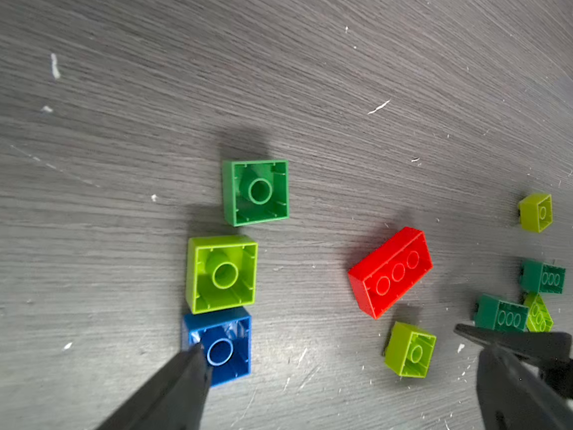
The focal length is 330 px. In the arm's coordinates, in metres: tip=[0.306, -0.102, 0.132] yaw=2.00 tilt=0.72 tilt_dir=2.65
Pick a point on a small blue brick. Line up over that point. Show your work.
Small blue brick: at (218, 328)
Where the gripper would land: (229, 275)
Error right in the image ≈ -0.004 m
Error up in the image ≈ -0.027 m
Image right, in the arm's axes = (cos(yaw), sin(yaw)) = (cos(2.00), sin(2.00)) = (-0.416, 0.909)
Image up, in the arm's axes = (-sin(yaw), cos(yaw)) = (-0.909, -0.416)
Move = error right × image right + error up × image up = -0.004 × (-0.416, 0.909) + (-0.027) × (-0.909, -0.416) = (0.026, 0.008) m
Target = tip + move = (0.306, -0.102) + (0.026, 0.008) = (0.332, -0.094) m
Length of the move = √(0.026² + 0.008²) = 0.027 m
Lined up already (within 0.02 m)? 0.027 ≥ 0.02, so no
